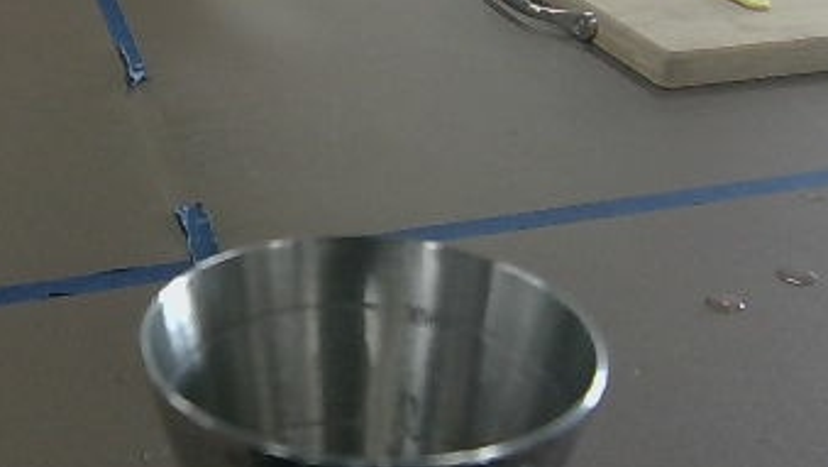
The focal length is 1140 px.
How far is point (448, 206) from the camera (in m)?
0.391
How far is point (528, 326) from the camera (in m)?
0.187
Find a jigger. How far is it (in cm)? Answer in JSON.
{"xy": [374, 399], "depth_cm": 19.7}
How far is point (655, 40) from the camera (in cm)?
49.0
